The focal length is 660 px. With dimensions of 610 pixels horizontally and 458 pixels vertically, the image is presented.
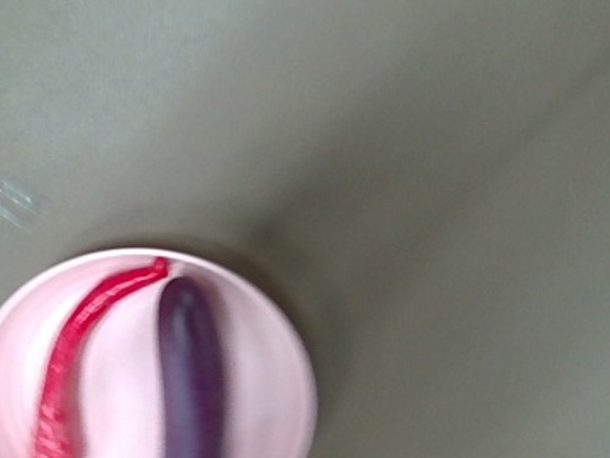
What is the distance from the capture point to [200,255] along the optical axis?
1.232 ft

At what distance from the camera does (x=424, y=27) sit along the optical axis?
363 mm

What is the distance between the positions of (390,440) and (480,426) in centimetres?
5.8

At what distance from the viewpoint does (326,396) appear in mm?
406

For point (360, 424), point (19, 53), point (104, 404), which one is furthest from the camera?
point (360, 424)

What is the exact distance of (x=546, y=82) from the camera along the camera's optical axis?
378mm

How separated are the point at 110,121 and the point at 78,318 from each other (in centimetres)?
10.9

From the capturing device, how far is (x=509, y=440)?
0.43m

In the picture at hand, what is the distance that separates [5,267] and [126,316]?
0.07 meters

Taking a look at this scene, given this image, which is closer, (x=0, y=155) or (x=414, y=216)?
(x=0, y=155)

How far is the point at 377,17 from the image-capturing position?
0.36m

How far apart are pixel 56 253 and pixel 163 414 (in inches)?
4.37

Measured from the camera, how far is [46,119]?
0.35 metres

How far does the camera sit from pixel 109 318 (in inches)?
14.51

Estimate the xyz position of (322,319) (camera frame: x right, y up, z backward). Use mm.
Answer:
(10, -55, -394)

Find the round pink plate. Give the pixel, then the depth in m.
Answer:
(266, 346), 0.377 m

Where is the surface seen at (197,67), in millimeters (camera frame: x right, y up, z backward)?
(-57, 85, -352)

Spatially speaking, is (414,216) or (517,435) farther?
(517,435)
